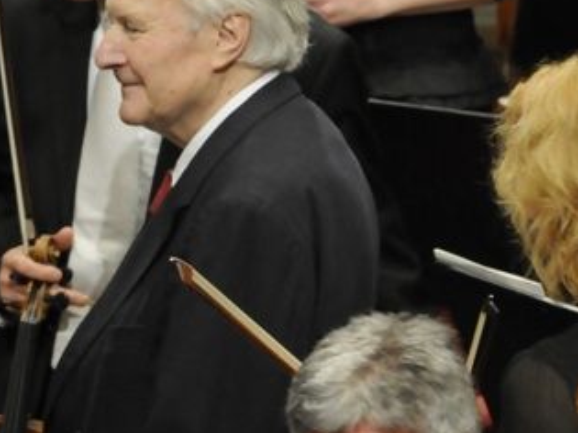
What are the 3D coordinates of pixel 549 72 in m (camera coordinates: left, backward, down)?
(-0.31, -7.57, -0.17)

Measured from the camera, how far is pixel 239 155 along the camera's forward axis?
728cm

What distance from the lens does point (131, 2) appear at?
7518 millimetres

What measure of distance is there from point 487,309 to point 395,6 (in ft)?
9.77

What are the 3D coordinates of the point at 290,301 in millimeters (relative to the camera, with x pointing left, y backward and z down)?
(-2, -7144, 97)

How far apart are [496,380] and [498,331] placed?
0.84ft

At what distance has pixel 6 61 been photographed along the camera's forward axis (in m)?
8.55

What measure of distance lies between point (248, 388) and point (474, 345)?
261 mm

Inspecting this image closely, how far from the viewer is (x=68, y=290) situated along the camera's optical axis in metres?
8.03

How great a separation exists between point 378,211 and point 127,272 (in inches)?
45.4

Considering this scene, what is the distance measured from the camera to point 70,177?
858cm

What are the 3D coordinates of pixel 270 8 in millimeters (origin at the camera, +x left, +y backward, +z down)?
(22, -7493, -249)

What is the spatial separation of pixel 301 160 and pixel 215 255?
0.18m

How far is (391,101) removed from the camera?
395 inches

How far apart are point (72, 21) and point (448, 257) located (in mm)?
1280

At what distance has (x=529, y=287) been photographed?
296 inches

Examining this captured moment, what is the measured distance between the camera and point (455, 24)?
10383 mm

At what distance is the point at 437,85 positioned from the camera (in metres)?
10.4
